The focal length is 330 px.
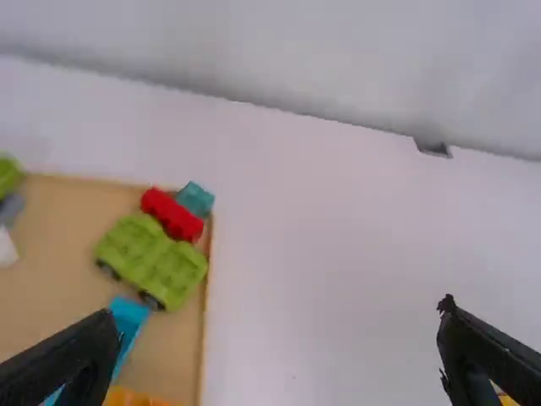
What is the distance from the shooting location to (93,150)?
0.367 meters

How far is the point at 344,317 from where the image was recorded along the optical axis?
13.92 inches

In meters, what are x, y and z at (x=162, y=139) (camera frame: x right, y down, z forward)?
(-0.140, -0.081, 0.400)

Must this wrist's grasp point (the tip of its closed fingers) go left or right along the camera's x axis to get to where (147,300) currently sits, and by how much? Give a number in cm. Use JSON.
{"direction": "left", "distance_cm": 11.6}

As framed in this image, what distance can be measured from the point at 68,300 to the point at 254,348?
171 mm

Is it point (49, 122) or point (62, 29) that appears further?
point (62, 29)

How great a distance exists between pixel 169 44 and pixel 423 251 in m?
0.422

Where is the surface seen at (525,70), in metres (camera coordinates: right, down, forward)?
(0.350, -0.192, 0.462)

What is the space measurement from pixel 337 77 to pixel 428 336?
0.354 meters

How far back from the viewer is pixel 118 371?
0.260m

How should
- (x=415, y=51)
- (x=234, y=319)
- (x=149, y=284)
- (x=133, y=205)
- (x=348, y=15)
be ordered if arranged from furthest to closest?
(x=415, y=51) → (x=348, y=15) → (x=133, y=205) → (x=234, y=319) → (x=149, y=284)

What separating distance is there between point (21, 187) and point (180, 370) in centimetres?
23.5

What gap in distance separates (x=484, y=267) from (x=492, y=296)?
0.040 metres

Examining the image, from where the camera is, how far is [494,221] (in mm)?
498

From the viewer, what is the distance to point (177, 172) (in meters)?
0.384

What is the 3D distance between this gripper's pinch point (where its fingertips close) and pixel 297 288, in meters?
0.267

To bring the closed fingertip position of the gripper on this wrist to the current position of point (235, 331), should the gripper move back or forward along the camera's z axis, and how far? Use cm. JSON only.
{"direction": "forward", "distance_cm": 22.0}

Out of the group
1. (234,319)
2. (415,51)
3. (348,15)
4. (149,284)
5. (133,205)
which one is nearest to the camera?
(149,284)

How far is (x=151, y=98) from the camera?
0.428 metres

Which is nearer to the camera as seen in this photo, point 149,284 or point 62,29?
point 149,284

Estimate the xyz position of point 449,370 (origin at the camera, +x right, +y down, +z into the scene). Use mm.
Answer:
(47, 45, 89)

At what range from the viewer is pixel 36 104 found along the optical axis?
0.376m

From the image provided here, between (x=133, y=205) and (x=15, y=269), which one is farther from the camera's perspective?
(x=133, y=205)

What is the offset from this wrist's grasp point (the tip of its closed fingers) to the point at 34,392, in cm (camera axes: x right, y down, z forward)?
(-4.8, 0.2, -3.1)

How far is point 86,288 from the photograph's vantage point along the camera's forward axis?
294 mm

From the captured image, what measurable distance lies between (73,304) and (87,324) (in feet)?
0.815

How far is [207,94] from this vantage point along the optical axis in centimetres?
48.5
